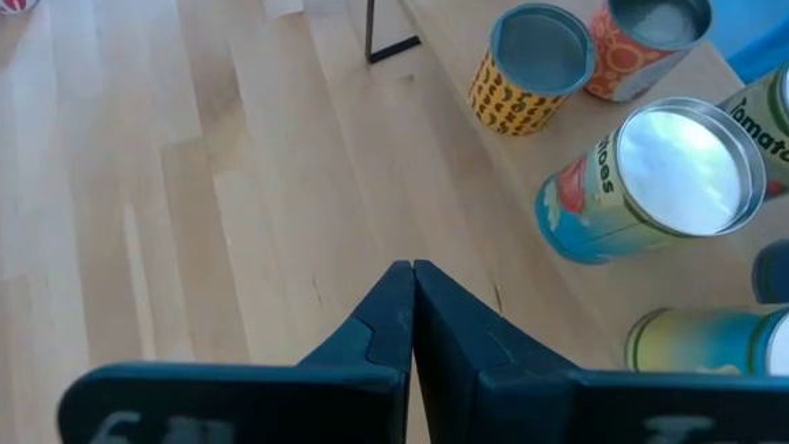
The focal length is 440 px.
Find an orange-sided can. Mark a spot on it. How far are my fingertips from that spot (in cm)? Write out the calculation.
Where the fingertips would meet: pixel (409, 279), depth: about 11.0 cm
Orange-sided can: pixel (651, 25), depth: about 27.5 cm
Forward = object depth - fingertip depth = 27.5 - 11.0 = 16.5 cm
Right of the fingertips: about 16.8 cm
Down from the fingertips: about -13.0 cm
Straight-line distance = sqrt(forward^2 + right^2 + down^2) = sqrt(16.5^2 + 16.8^2 + (-13.0)^2) = 26.9 cm
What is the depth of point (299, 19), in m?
0.510
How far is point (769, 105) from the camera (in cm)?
22.4
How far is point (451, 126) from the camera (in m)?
0.475
